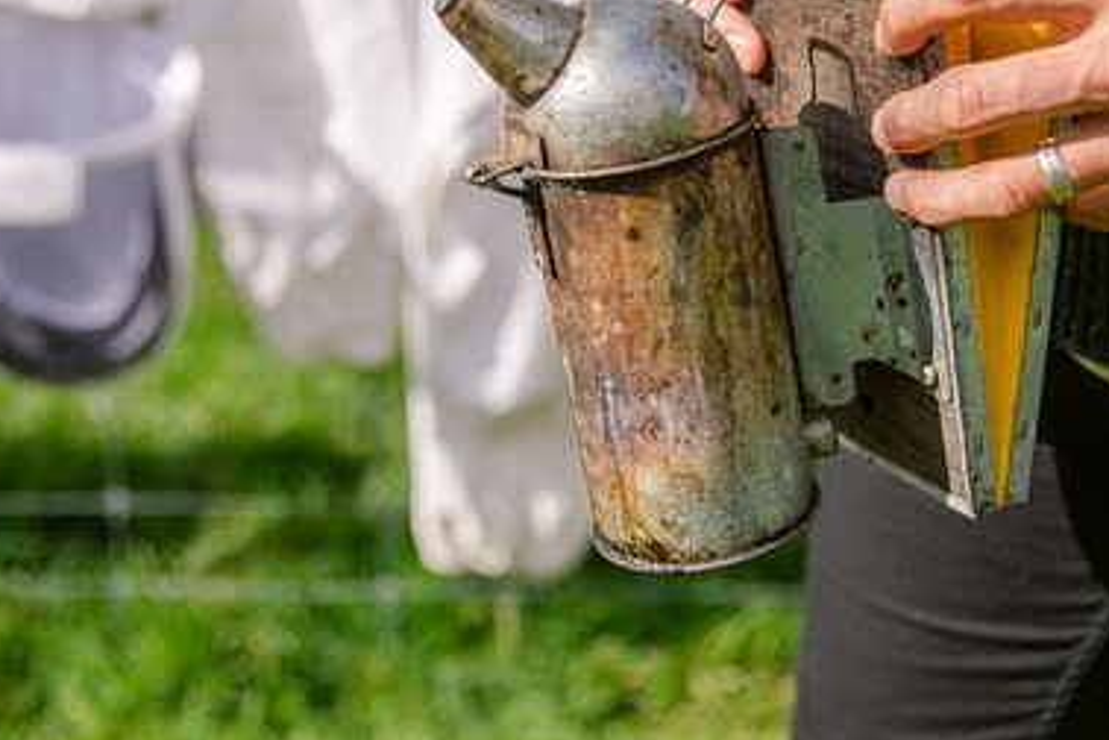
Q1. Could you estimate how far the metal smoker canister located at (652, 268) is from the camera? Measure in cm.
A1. It's about 101.9 cm away.

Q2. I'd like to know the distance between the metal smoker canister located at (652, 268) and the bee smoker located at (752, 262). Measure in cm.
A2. roughly 4.1 cm

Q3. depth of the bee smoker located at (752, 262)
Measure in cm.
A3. I'd estimate 103.7 cm.

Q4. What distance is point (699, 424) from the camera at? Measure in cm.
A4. 103.4 cm from the camera.

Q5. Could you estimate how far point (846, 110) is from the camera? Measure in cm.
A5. That's 106.9 cm.

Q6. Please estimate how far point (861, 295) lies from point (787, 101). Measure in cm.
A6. About 9.4 cm.

